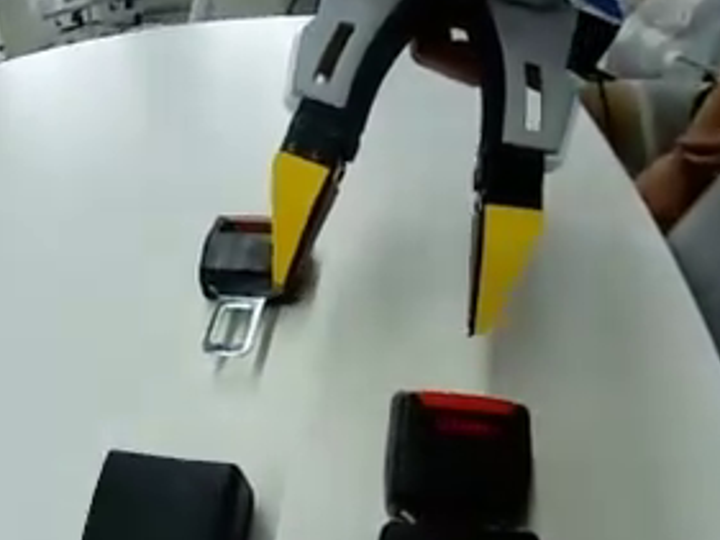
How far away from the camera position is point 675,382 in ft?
0.76

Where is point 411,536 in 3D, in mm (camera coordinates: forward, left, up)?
(147, -16, -78)

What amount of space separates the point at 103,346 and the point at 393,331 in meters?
0.14

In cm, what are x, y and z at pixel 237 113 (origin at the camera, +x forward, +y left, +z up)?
(43.7, 10.0, 13.4)

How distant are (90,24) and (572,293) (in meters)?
3.14

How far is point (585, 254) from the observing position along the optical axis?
0.991 feet

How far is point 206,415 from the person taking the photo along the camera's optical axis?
0.21 metres

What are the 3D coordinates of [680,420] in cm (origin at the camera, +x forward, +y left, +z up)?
(21.5, -15.1, -6.3)

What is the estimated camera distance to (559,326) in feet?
0.84

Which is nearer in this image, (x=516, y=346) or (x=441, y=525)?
(x=441, y=525)

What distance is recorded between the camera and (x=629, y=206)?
0.35 m

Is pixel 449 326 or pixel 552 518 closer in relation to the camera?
pixel 552 518

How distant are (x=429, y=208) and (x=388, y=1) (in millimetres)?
154

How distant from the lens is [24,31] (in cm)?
257.6

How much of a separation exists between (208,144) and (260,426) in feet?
0.84

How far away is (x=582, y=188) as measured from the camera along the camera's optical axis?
35.9 cm

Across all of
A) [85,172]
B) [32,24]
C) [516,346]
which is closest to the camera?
[516,346]

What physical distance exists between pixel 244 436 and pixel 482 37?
18.7cm

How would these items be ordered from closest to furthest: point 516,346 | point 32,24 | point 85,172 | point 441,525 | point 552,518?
point 441,525
point 552,518
point 516,346
point 85,172
point 32,24

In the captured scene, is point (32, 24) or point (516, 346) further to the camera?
point (32, 24)

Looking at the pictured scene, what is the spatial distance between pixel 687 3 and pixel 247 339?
183.7 centimetres

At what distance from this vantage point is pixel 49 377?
0.23 meters

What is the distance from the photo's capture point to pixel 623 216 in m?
0.34
